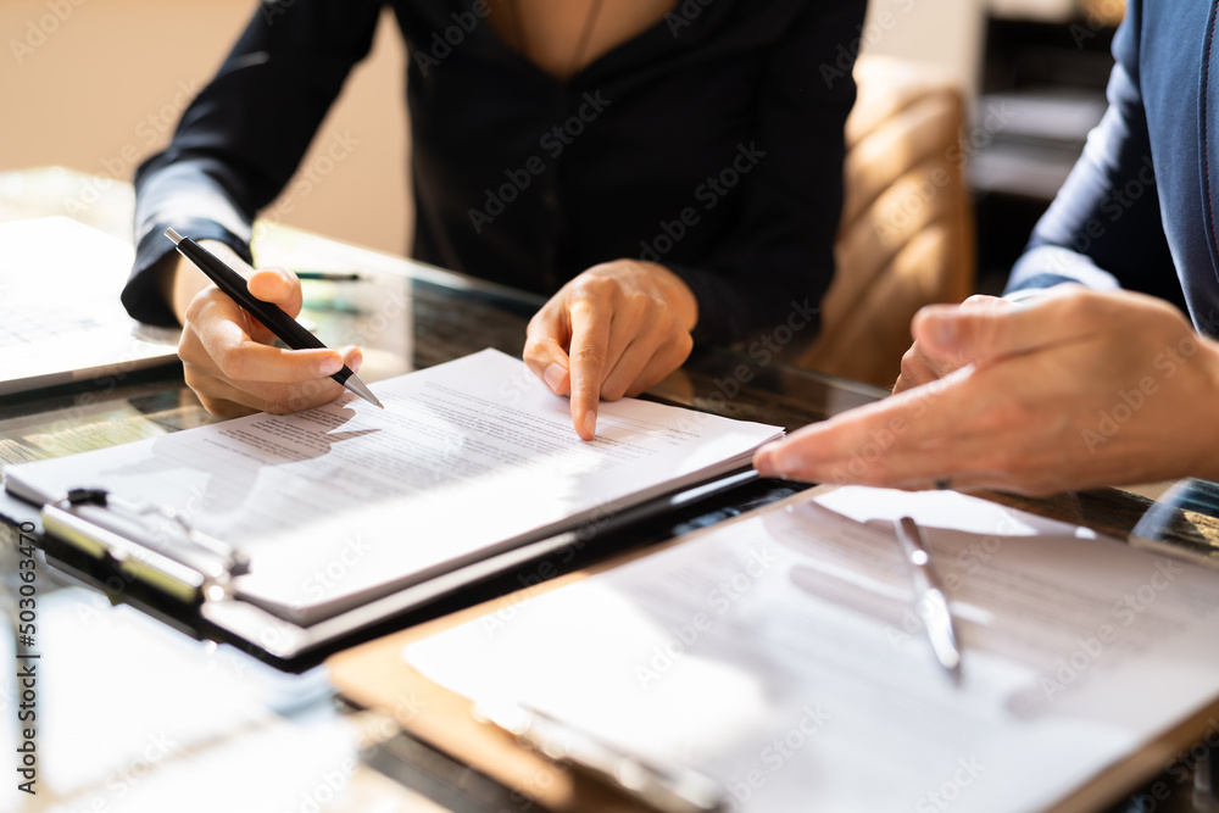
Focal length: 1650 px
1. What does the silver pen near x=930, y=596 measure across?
Side to side, the width of the silver pen near x=930, y=596 is about 0.011 m.
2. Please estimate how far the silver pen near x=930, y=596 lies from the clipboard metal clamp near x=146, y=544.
distance from the silver pen near x=930, y=596 to the clipboard metal clamp near x=146, y=544 is roughly 0.344 m
